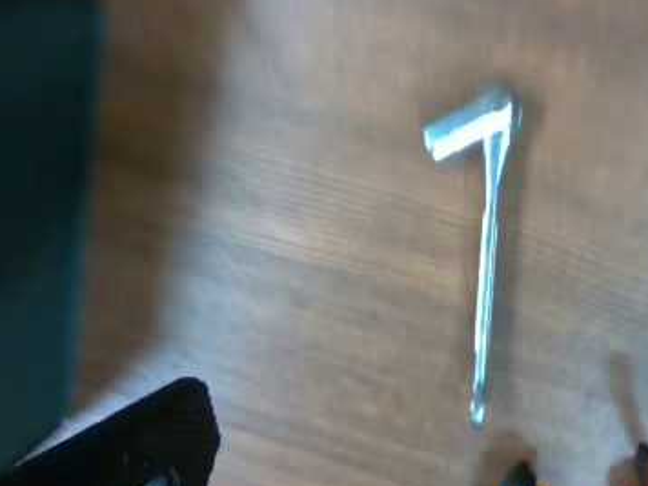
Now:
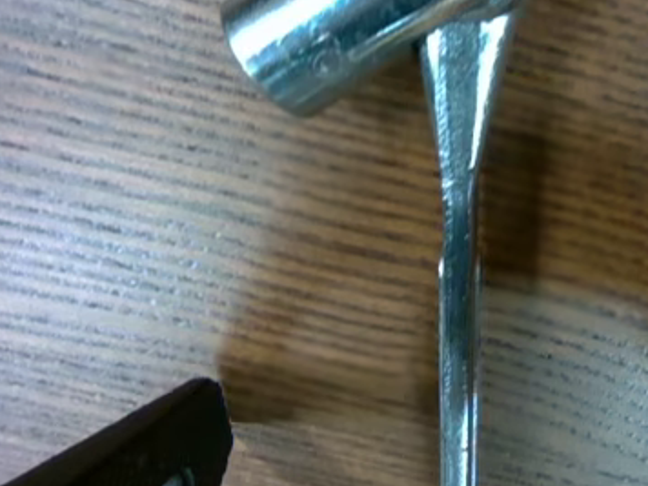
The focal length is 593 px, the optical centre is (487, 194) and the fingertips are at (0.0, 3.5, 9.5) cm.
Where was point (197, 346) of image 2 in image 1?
[374, 262]
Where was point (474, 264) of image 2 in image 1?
[496, 220]
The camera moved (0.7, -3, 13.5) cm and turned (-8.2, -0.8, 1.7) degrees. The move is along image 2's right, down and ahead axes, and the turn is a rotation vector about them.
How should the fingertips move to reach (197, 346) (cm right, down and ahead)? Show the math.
Match in image 1: (374, 262)
Lens distortion: small
Corrected for the turn = (374, 262) rotated by (8.2, 0.8, -1.7) degrees = (384, 180)
Parallax in x = 384 - 197 = 187 px
Pixels from centre = 384 - 487 = -103 px
Depth = (focal length · move right - pixels from centre · move ahead) / parallax = (593 · 0.7 - (-103) · 13.5) / 187 = (415.1 - (-1390.5)) / 187 = 1805.6 / 187 = 9.7 cm
Right of the camera = (x - centre x) · depth / focal length = (197 - 487) · 9.7 / 593 = -4.7 cm
Down from the camera = (y - centre y) · depth / focal length = (346 - 194) · 9.7 / 593 = 2.5 cm
From the fingertips = (right, down, depth) - fingertips = (-4.7, 2.5, 9.7) - (0.0, 3.5, 9.5) = (-4.7, -1.0, 0.2) cm
Would closing now pinch that exact spot? maybe
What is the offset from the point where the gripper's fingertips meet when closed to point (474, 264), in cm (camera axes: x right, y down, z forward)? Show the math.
Match in image 1: (496, 220)
Lens distortion: small
Corrected for the turn = (496, 220) rotated by (8.2, 0.8, -1.7) degrees = (504, 135)
Parallax in y = 135 - 264 = -129 px
Pixels from centre = 135 - 194 = -59 px
Depth = (focal length · move down - pixels from centre · move ahead) / parallax = (593 · (-3) - (-59) · 13.5) / (-129) = (-1779 - (-796.5)) / (-129) = -982.5 / (-129) = 7.6 cm
Right of the camera = (x - centre x) · depth / focal length = (474 - 487) · 7.6 / 593 = -0.2 cm
Down from the camera = (y - centre y) · depth / focal length = (264 - 194) · 7.6 / 593 = 0.9 cm
From the fingertips = (right, down, depth) - fingertips = (-0.2, 0.9, 7.6) - (0.0, 3.5, 9.5) = (-0.2, -2.6, -1.9) cm
Would closing now pinch that exact spot? no
